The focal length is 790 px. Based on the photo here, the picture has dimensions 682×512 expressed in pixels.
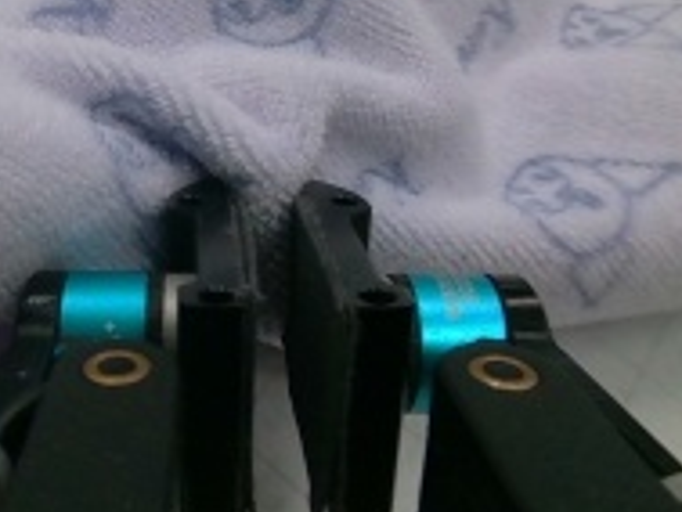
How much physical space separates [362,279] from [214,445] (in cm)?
2.3

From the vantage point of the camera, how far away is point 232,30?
0.120 m

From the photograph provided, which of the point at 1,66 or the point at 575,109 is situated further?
the point at 575,109

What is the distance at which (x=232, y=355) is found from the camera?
3.03 inches

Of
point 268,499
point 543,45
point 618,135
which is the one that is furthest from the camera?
point 543,45

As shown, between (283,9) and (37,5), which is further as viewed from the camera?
(283,9)

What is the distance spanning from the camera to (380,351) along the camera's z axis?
79 mm

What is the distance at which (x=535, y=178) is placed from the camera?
0.129 meters

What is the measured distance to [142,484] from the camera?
55mm

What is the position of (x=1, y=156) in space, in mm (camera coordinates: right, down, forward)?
(-39, -11, 84)

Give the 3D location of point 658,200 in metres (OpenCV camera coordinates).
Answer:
(0.045, -0.008, 0.125)

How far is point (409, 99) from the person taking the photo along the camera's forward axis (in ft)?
0.396

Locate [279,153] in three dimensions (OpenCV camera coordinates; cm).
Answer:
(-0.8, -1.3, 10.2)

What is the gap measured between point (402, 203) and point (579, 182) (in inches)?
1.09

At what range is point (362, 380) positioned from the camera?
80 millimetres

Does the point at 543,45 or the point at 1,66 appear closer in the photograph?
the point at 1,66

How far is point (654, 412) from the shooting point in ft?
0.474

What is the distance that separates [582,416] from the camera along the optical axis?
0.225 feet

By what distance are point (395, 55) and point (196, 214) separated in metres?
0.050

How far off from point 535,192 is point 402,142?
2.1 centimetres

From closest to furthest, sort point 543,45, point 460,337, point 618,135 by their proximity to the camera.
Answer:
point 460,337 < point 618,135 < point 543,45

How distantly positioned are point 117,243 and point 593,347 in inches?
3.21

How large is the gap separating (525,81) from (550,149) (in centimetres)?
2.1
